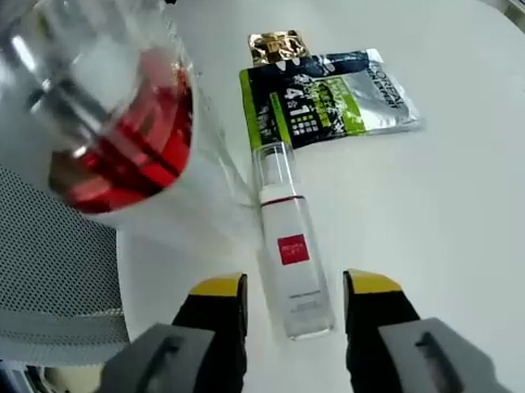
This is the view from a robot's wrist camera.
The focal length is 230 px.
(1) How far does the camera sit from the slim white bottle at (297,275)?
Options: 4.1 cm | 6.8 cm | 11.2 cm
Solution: 11.2 cm
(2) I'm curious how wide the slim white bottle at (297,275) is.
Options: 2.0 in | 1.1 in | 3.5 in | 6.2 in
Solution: 1.1 in
